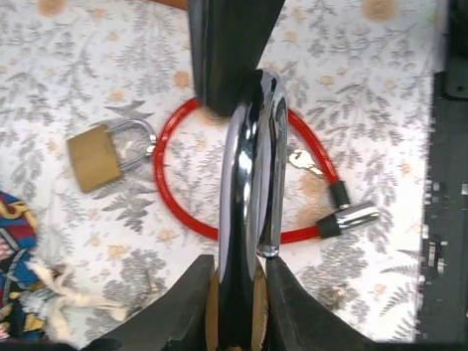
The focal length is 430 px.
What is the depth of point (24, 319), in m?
0.454
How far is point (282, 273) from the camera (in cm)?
12.2
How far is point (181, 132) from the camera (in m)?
0.486
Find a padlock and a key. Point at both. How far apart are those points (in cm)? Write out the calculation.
Padlock: at (95, 163), depth: about 47.5 cm
Key: at (300, 158), depth: about 46.2 cm
Difference in the image plane: about 22.6 cm
Depth difference = 47.5 - 46.2 = 1.3 cm
Total distance = sqrt(difference in the image plane^2 + depth difference^2) = sqrt(22.6^2 + 1.3^2) = 22.6 cm
